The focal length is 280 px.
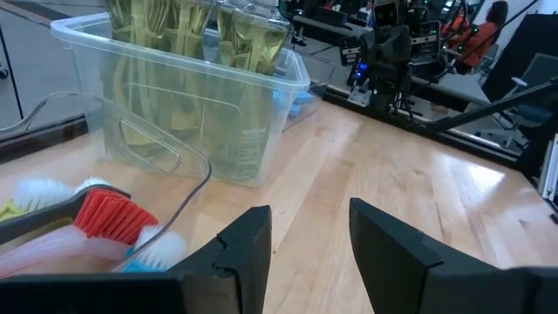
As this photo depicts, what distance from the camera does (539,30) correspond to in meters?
3.958

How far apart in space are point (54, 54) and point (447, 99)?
133.68 inches

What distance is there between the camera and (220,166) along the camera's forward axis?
35.3cm

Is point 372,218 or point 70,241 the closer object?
point 372,218

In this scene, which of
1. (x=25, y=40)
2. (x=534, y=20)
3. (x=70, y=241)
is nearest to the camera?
(x=70, y=241)

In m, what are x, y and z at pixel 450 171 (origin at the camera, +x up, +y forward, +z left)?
(-0.024, 0.570, -0.344)

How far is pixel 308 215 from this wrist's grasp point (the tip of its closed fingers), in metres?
0.246

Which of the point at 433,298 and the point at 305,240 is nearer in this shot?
the point at 433,298

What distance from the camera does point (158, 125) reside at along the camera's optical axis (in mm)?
318

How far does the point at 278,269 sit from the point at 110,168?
0.234 metres

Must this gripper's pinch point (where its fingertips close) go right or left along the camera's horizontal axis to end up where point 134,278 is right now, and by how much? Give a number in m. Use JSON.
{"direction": "left", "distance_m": 0.029}

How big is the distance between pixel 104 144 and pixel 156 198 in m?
0.097

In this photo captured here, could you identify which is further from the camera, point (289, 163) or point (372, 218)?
point (289, 163)

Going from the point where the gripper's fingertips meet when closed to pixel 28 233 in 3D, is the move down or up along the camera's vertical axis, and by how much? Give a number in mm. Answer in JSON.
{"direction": "down", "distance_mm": 33}

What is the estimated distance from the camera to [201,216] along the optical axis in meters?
0.307

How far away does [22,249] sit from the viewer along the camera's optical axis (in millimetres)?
175

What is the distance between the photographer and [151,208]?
0.984ft

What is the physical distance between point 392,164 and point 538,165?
39.7 cm

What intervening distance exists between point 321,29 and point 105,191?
111.2cm

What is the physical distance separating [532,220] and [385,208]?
293 mm

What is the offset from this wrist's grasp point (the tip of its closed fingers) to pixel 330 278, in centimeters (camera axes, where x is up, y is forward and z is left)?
(-9.8, 16.7, -3.8)

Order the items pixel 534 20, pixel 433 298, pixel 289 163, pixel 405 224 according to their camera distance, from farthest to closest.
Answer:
1. pixel 534 20
2. pixel 289 163
3. pixel 405 224
4. pixel 433 298

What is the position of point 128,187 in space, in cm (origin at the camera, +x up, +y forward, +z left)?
(-3.2, 31.9, 17.3)

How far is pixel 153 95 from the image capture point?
295 millimetres

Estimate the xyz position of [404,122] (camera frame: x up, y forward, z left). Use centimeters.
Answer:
(9.5, 71.6, -31.3)

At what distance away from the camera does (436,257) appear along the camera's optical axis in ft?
0.201

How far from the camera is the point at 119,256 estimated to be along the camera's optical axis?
0.221 m
